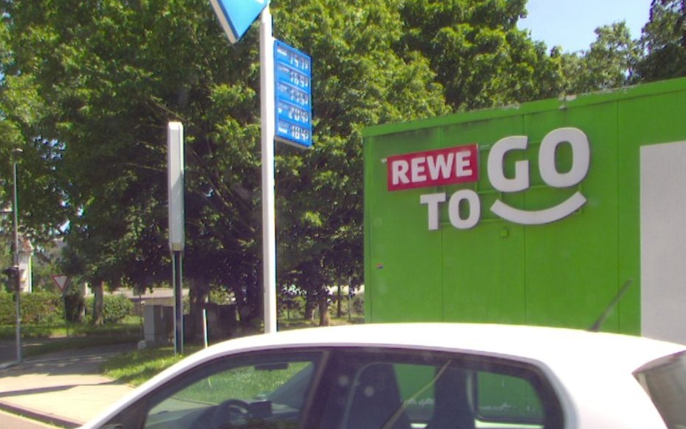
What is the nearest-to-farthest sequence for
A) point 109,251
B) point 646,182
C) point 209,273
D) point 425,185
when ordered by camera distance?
point 646,182, point 425,185, point 109,251, point 209,273

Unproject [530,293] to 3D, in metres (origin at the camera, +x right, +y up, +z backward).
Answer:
(2.32, -0.96, -9.04)

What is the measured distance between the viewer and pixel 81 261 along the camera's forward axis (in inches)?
998

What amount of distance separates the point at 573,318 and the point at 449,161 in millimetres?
2496

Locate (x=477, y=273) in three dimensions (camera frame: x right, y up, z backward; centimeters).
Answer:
(174, -74, -943)

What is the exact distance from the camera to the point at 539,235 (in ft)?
29.7

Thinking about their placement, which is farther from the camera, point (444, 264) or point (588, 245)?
point (444, 264)

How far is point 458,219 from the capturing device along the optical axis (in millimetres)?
9514

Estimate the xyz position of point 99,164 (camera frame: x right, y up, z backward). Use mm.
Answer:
(-7366, 1433, -22175)

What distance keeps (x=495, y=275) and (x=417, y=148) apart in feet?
6.53

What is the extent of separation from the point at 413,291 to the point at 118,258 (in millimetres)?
14125

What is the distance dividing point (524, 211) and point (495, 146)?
2.97 feet

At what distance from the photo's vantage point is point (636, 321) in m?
8.41

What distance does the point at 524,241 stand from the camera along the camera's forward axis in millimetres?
9201

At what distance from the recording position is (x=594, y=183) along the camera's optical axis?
28.9ft

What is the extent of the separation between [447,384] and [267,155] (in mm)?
11540

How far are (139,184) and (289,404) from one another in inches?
874

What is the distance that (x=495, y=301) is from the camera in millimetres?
9267

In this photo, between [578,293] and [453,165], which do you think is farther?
[453,165]

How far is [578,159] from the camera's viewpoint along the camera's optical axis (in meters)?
8.82

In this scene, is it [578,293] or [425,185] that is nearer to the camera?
[578,293]

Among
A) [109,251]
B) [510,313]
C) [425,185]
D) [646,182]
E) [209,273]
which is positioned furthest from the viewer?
[209,273]

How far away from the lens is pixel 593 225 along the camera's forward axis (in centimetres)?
876
